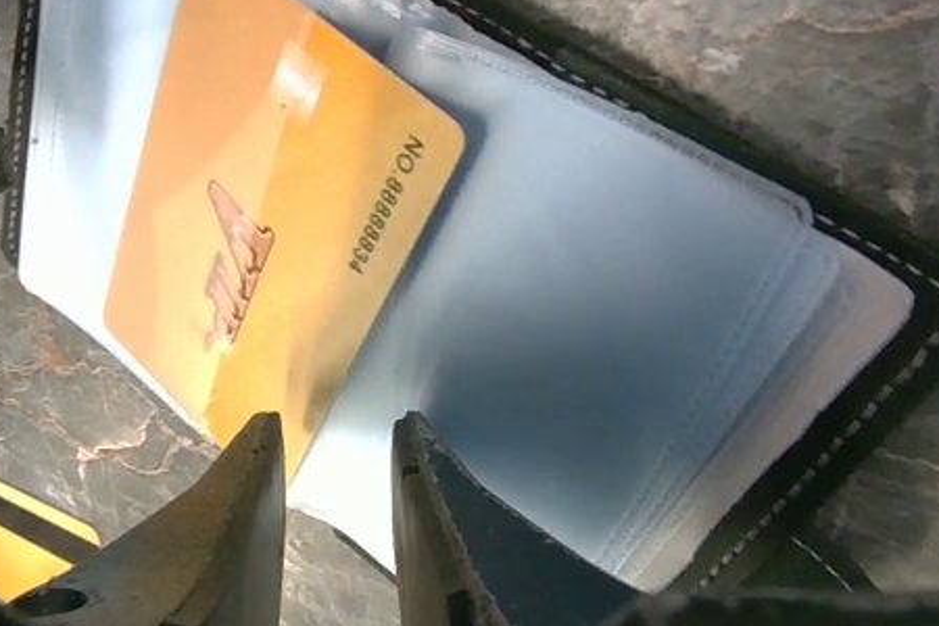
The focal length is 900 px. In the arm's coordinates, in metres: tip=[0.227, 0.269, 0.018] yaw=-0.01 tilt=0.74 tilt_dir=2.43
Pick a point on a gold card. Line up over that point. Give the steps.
Gold card: pixel (299, 149)
Spot straight below the gripper: (355, 417)
Error right in the picture ≈ -0.008 m
Error up in the picture ≈ 0.045 m
Picture right, in the arm's axes = (cos(yaw), sin(yaw)) = (cos(-0.01), sin(-0.01)) = (1.000, -0.010)
Picture up, in the arm's axes = (-sin(yaw), cos(yaw)) = (0.010, 1.000)
Move = error right * picture right + error up * picture up = -0.008 * (1.000, -0.010) + 0.045 * (0.010, 1.000) = (-0.008, 0.045) m
New position = tip + move = (0.227, 0.269) + (-0.008, 0.045) = (0.219, 0.314) m
Distance to move = sqrt((-0.008)^2 + 0.045^2) = 0.046 m
Lined up before the move (within 0.02 m)? 0.046 >= 0.02, so no
